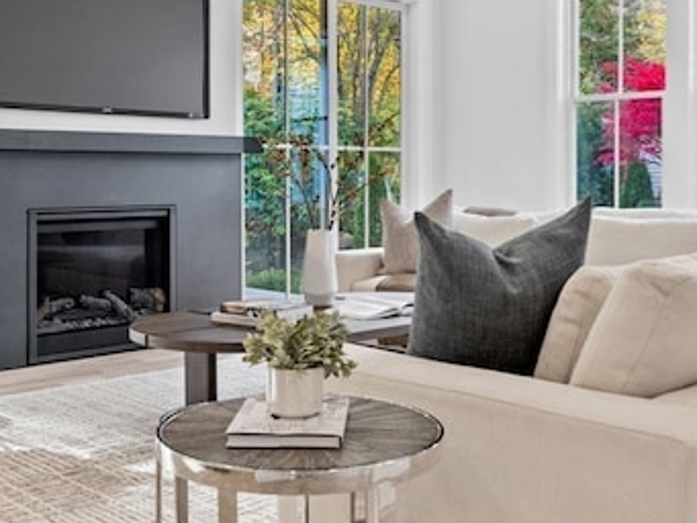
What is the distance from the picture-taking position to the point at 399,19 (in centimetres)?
692

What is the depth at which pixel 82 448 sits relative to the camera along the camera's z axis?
11.3ft

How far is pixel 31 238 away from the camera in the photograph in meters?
4.79

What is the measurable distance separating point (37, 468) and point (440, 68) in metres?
4.65

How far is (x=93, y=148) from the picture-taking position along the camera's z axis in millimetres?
4911

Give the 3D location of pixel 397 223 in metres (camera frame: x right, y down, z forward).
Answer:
(0.26, -0.20, 5.14)

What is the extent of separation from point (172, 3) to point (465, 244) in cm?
370

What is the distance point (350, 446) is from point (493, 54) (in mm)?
5388

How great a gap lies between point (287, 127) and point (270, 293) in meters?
1.07

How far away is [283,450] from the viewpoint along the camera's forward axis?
5.53 ft

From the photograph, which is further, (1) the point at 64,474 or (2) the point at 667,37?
(2) the point at 667,37

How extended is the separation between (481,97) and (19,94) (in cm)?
332

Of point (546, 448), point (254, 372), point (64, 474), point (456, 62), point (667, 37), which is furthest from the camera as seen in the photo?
point (456, 62)

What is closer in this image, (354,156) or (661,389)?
(661,389)

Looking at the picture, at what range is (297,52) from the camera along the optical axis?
20.6 ft

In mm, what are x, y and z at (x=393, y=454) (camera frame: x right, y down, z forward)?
(76, 323, 1668)

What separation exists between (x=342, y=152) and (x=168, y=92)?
1.61m

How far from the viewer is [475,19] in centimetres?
680

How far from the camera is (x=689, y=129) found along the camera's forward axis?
574 centimetres

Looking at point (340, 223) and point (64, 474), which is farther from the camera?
point (340, 223)

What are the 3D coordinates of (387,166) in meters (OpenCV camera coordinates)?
(0.28, -0.69, 6.93)

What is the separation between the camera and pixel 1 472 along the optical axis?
10.4ft

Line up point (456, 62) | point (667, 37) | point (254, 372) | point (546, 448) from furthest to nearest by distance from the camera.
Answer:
point (456, 62) > point (667, 37) > point (254, 372) > point (546, 448)
